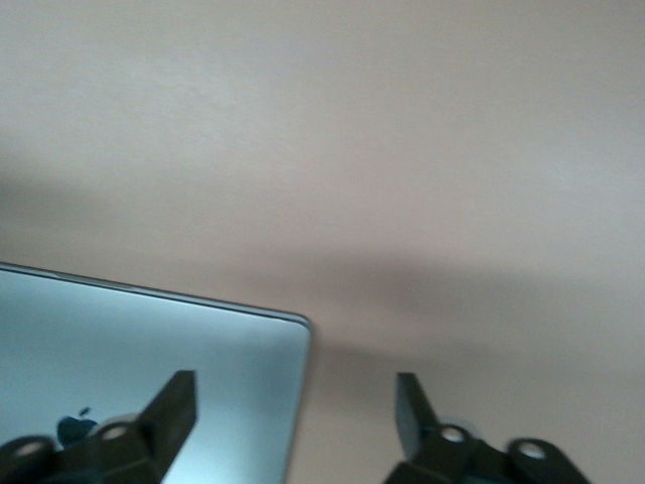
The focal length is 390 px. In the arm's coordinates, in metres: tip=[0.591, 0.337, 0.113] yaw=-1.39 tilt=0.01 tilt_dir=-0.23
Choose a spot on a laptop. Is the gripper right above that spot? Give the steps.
Laptop: at (91, 347)
Where the gripper would land: (307, 309)
Gap right in the image ~ -0.151 m
Gap up in the image ~ -0.022 m
Image right, in the arm's axes = (cos(yaw), sin(yaw)) = (cos(-1.39), sin(-1.39)) = (0.180, -0.984)
Image up, in the arm's axes = (-sin(yaw), cos(yaw)) = (0.984, 0.180)
Move = gap right * image right + gap up * image up = -0.151 * (0.180, -0.984) + (-0.022) * (0.984, 0.180) = (-0.049, 0.145) m
Goal = tip + move = (0.591, 0.337) + (-0.049, 0.145) = (0.542, 0.482) m
Length of the move = sqrt((-0.049)**2 + 0.145**2) = 0.153 m
Lined up (within 0.02 m)? 0.153 >= 0.02, so no
